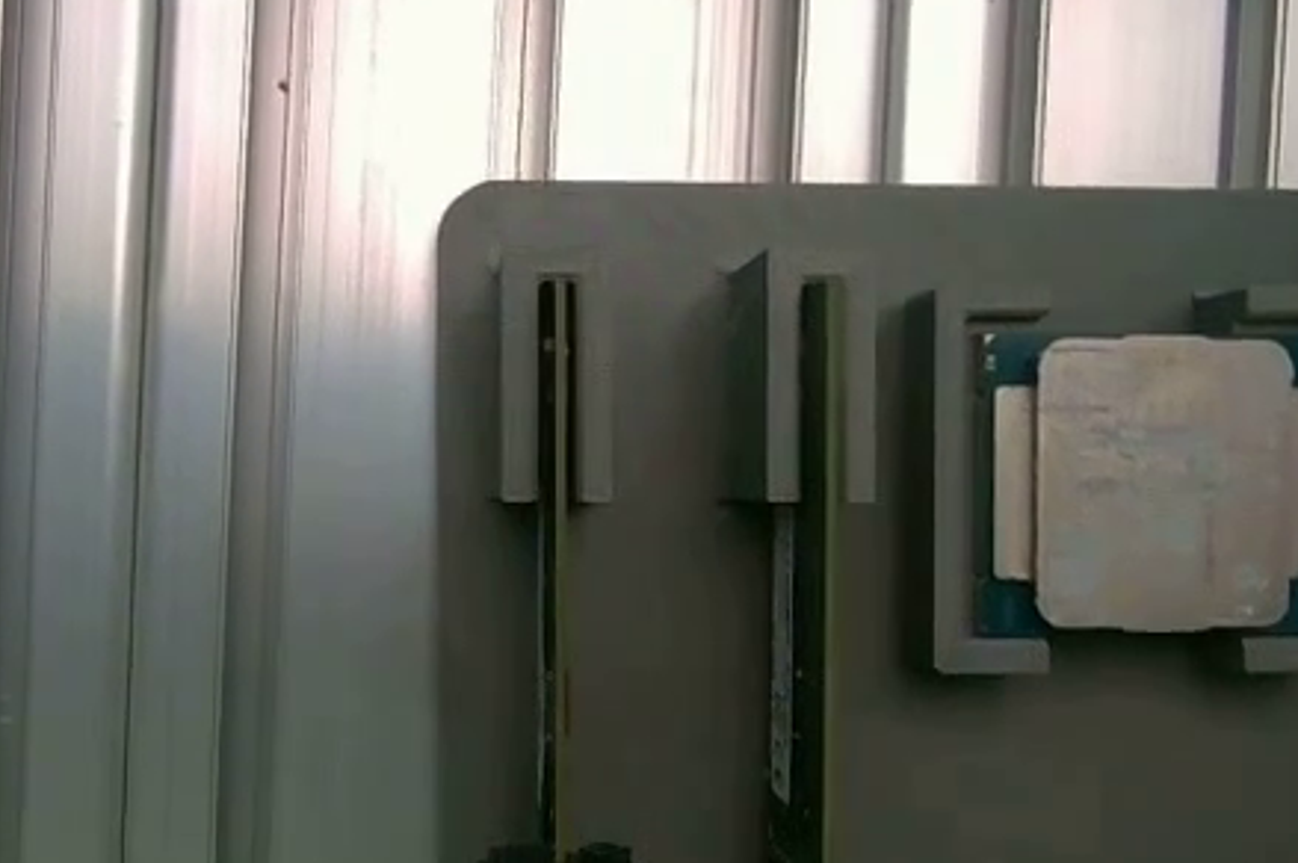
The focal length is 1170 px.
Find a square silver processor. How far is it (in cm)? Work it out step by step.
Pixel: (1172, 495)
Opposite edges: (1172, 631), (1176, 339)
Size in the image = √((1176 - 1172)² + (631 - 339)²) = 292 px
Real size ≈ 4.3 cm
Depth = focal length × real size / size in the image = 1170 × 4.3 / 292 = 17.2 cm
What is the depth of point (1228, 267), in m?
0.183
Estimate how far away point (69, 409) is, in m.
0.185
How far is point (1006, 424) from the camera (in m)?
0.170
